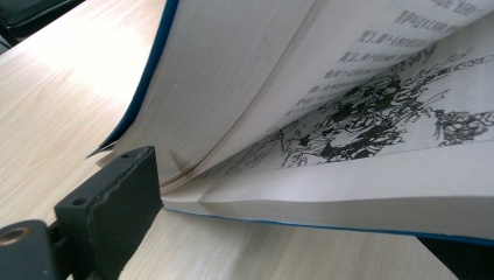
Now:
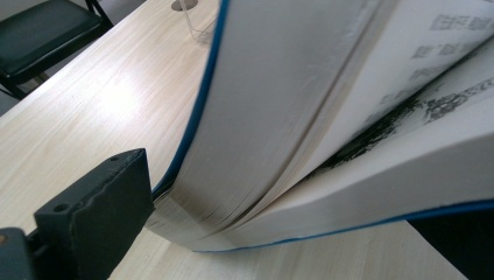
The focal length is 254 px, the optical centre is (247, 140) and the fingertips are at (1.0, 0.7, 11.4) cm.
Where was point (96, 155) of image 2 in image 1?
[90, 108]
